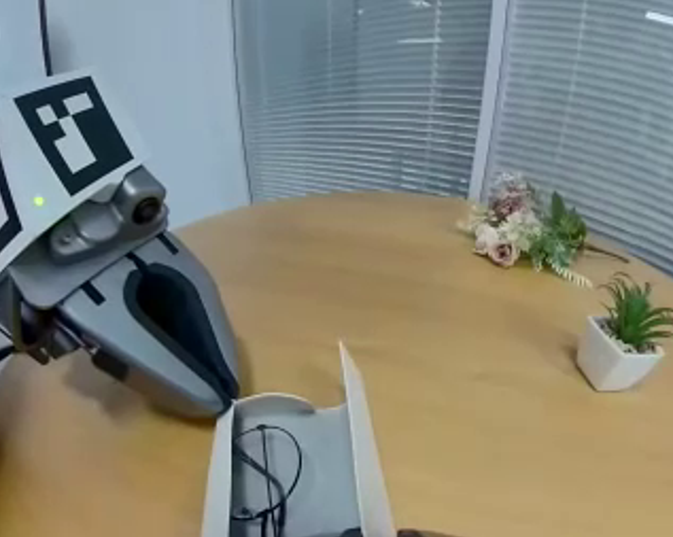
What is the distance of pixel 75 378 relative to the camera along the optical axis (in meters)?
0.242

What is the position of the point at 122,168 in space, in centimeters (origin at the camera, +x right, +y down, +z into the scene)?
(-11.2, -5.8, 16.3)

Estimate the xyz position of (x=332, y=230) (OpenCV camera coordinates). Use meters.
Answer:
(-0.007, -0.062, 0.538)

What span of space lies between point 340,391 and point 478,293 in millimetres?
213

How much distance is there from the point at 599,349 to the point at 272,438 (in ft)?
0.830

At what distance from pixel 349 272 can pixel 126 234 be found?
25.8 centimetres

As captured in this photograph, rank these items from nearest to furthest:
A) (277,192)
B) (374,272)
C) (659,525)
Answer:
(659,525) → (374,272) → (277,192)

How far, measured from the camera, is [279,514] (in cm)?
13.1

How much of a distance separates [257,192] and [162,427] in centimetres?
153.0

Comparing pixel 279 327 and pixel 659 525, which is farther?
pixel 279 327

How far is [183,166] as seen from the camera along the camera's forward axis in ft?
4.663

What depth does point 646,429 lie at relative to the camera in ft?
0.519

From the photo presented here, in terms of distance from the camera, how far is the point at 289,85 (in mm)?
1249

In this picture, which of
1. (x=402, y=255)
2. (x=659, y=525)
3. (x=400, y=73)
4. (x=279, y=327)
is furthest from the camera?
(x=400, y=73)

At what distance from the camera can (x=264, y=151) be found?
148.5 centimetres

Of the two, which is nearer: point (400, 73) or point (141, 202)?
point (141, 202)

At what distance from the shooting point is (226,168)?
5.073ft

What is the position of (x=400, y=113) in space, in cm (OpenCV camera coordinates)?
(17.5, -46.1, 94.6)

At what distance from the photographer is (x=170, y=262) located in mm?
204

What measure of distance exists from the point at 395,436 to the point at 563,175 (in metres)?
0.753

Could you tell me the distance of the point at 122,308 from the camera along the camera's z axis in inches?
6.30

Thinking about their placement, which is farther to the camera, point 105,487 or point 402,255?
point 402,255

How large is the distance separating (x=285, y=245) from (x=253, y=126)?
1.215m
